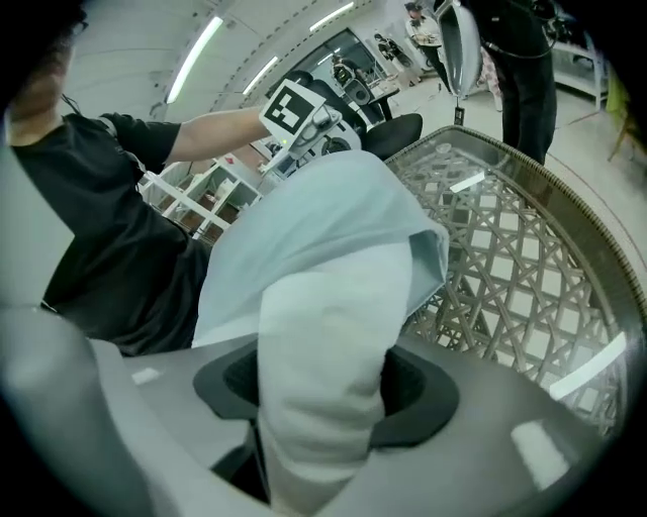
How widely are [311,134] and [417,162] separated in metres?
0.22

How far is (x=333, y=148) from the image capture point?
0.24 metres

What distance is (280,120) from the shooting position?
6.60 inches

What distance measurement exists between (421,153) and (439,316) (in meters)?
0.32

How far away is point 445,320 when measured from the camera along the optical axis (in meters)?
0.13

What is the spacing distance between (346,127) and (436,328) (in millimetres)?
309

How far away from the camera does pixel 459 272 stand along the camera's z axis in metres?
0.14

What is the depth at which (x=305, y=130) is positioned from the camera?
0.616 ft

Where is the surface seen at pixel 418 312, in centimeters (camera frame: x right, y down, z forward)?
(11.0, 6.3, 15.4)

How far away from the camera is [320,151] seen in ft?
0.75

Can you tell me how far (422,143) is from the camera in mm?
254

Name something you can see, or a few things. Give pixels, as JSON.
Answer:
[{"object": "pillow", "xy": [329, 324]}]

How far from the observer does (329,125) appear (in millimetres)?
193

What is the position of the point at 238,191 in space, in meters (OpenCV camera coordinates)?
(-1.435, -1.145, 2.283)
